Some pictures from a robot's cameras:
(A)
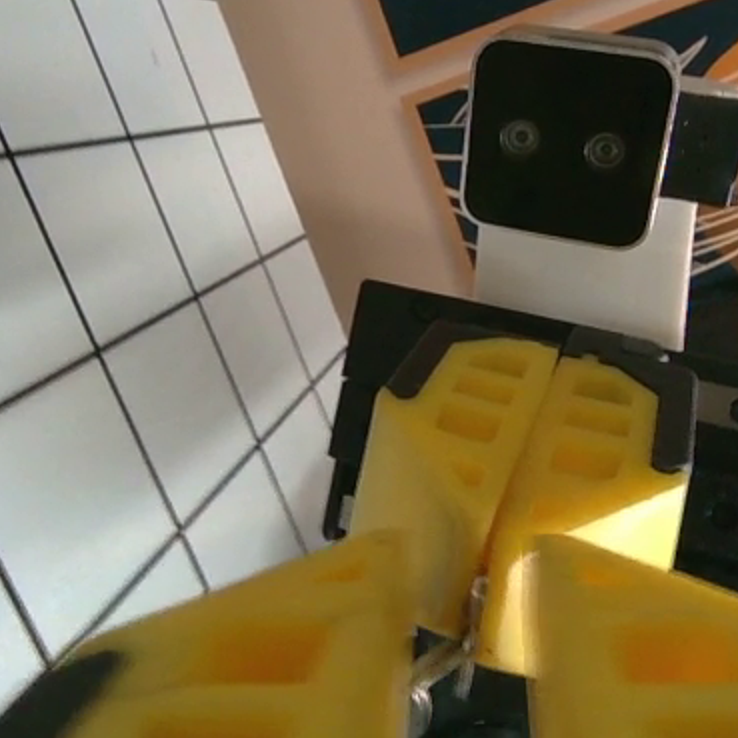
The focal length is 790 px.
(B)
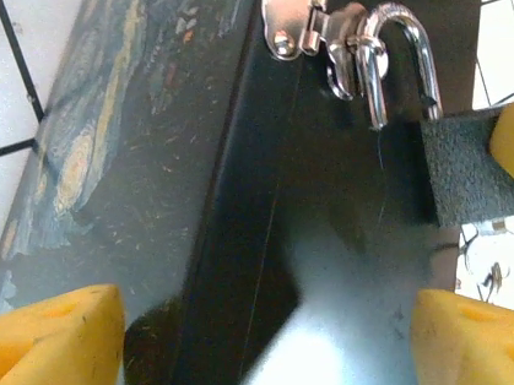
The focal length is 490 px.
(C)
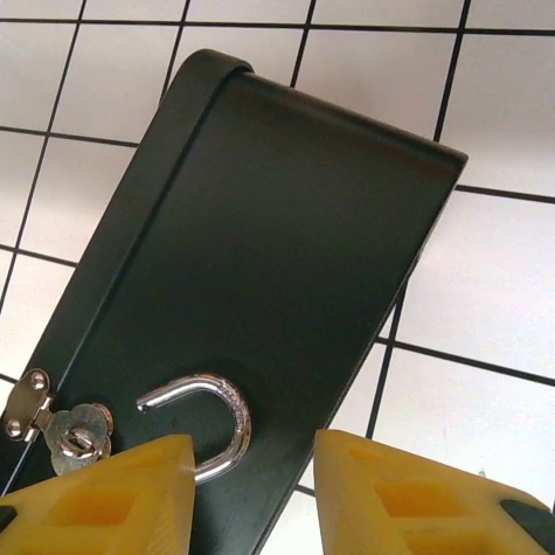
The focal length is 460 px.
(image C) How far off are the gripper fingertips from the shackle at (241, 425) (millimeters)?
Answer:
23 mm.
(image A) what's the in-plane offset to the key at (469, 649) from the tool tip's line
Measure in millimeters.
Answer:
Right 0 mm, down 14 mm.
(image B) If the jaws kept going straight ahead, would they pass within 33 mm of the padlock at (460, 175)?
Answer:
No.
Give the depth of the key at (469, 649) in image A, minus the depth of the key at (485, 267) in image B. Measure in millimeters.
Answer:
-346 mm.
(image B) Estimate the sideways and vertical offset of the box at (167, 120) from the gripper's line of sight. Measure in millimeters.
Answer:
Left 24 mm, up 24 mm.
